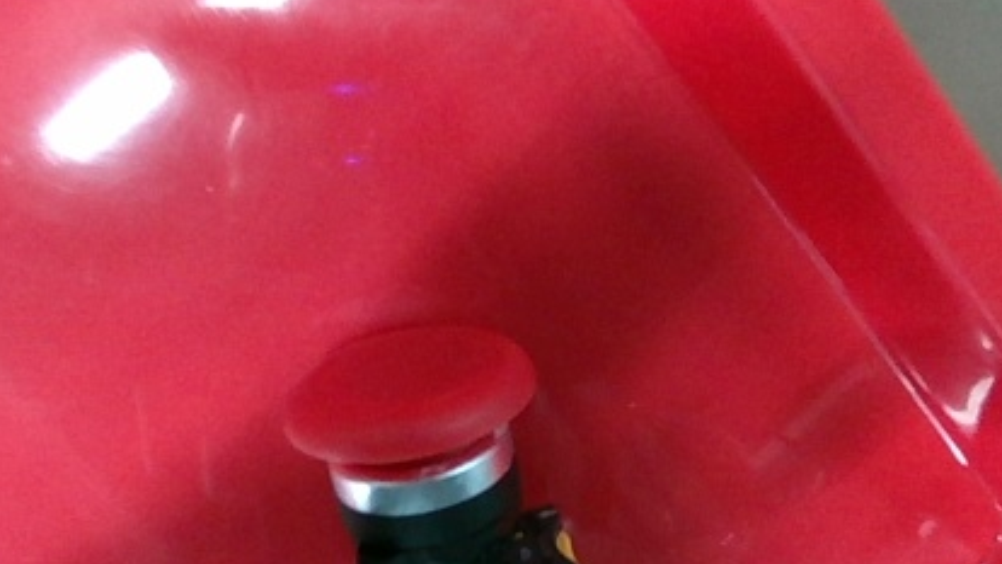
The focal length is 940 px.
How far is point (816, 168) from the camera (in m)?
0.150
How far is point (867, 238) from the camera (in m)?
0.154
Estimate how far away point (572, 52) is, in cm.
15.5
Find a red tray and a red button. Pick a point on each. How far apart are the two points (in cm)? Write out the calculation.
Red tray: at (325, 22), depth ≈ 14.8 cm
Red button: at (410, 393), depth ≈ 14.2 cm
Gap across the image ≈ 5.9 cm
Depth gap = 14.8 − 14.2 = 0.6 cm
Total distance = √(gap across the image² + depth gap²) = √(5.9² + 0.6²) = 5.9 cm
